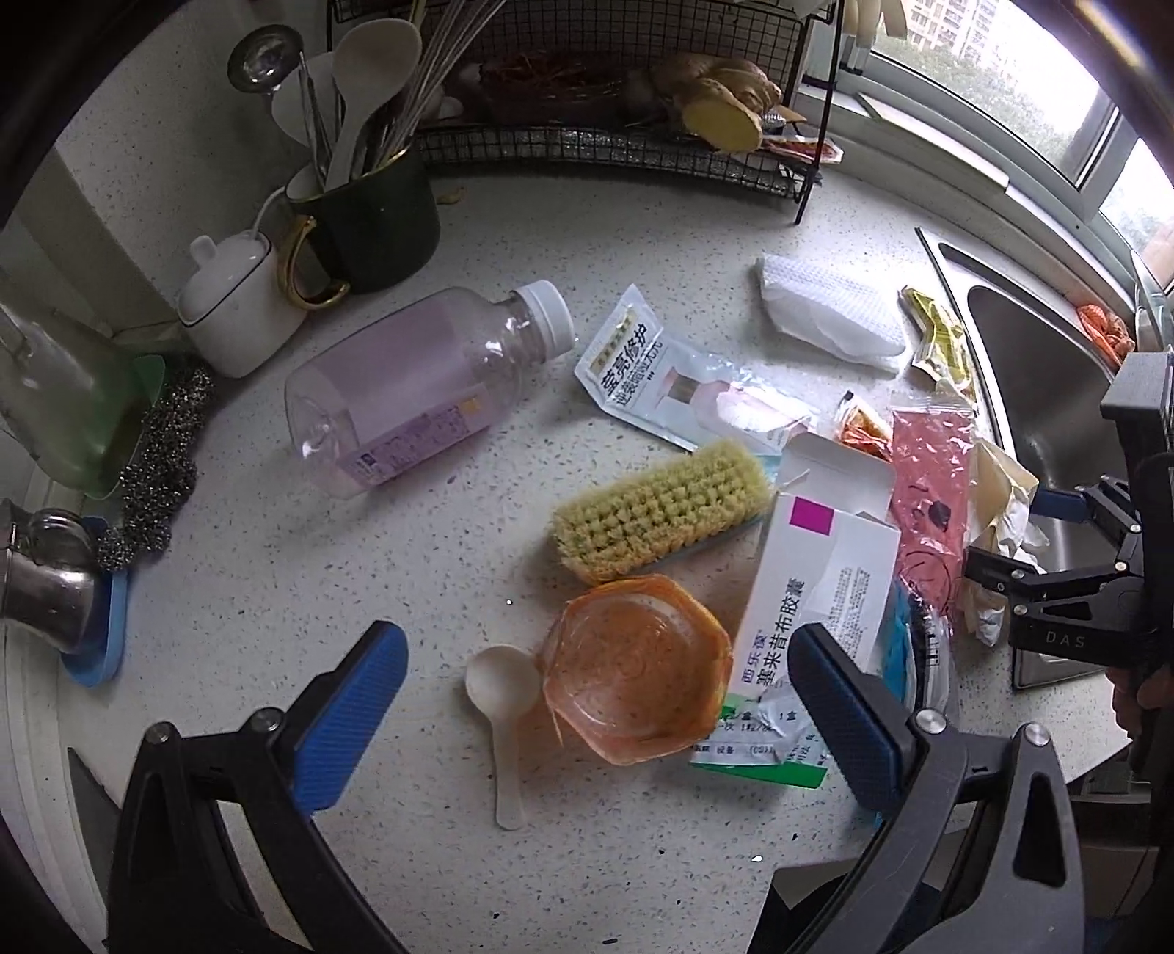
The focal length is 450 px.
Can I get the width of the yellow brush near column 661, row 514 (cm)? 3.5 cm
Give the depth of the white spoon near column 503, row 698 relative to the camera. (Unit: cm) 16.4 cm
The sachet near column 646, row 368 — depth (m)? 0.225 m
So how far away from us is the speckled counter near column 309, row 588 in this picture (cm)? 18.6 cm
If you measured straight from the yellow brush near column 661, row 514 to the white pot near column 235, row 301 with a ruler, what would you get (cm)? 26.1 cm
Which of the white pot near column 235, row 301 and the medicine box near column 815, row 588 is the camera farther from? the white pot
